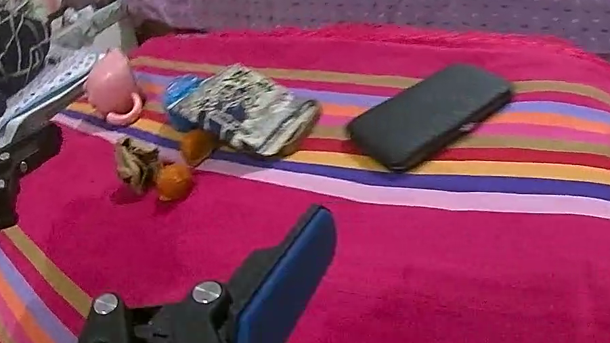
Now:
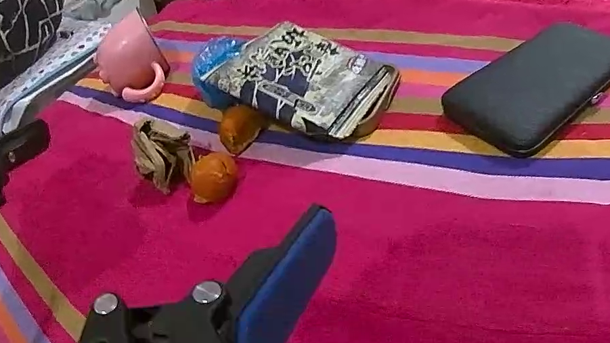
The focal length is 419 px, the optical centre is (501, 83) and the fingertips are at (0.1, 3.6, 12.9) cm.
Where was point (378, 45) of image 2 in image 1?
[307, 83]
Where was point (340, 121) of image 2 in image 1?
[268, 142]
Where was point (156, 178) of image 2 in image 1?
[133, 182]
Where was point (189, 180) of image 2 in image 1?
[157, 183]
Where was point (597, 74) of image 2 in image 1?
[474, 107]
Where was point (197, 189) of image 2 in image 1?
[162, 190]
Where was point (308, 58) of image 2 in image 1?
[249, 93]
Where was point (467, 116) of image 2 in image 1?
[363, 140]
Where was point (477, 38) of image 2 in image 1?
[386, 77]
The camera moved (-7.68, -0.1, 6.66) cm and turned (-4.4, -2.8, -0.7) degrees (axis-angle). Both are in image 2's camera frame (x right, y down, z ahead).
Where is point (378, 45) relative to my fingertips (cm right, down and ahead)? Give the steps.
In image 1: (307, 83)
Lens distortion: too large to triangulate
Estimated depth ≈ 36.2 cm
Right of the camera ≈ -11.1 cm
Down from the camera ≈ -3.4 cm
Offset = (right, down, depth) - fingertips = (-11.1, -3.4, 36.2) - (0.1, 3.6, 12.9) = (-11.2, -7.0, 23.3) cm
Between the fingers? no
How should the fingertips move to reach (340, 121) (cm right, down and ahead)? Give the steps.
In image 1: (268, 142)
Lens distortion: too large to triangulate
Estimated depth ≈ 25.7 cm
Right of the camera ≈ -10.5 cm
Down from the camera ≈ 2.5 cm
Offset = (right, down, depth) - fingertips = (-10.5, 2.5, 25.7) - (0.1, 3.6, 12.9) = (-10.6, -1.1, 12.8) cm
Between the fingers? no
